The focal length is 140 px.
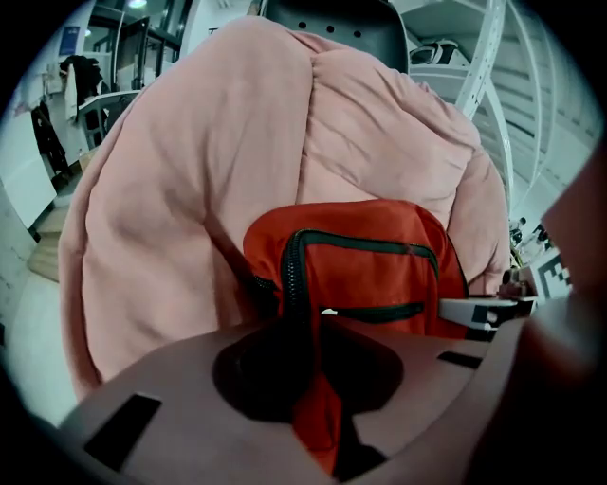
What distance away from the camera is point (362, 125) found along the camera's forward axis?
0.138 m

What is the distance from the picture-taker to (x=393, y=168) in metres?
0.164

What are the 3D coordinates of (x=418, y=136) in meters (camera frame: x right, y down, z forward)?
(0.156, -0.145, 0.136)

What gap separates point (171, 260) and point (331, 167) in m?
0.183

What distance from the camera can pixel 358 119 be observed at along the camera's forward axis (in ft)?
0.444

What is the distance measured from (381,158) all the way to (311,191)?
0.105 meters

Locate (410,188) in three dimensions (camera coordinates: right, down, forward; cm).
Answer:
(16.3, -8.3, 18.2)

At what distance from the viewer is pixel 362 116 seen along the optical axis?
0.434 feet

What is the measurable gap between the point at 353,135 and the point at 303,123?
6.3 centimetres

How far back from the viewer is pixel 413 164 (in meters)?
0.158

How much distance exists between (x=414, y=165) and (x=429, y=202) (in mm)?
86

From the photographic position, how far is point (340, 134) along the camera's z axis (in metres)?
0.147

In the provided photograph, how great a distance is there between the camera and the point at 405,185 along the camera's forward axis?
17.8 centimetres

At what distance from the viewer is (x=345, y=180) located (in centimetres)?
17.5

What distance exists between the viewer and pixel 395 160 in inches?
6.19

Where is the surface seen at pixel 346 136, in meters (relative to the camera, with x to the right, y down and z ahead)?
(0.052, -0.130, 0.147)
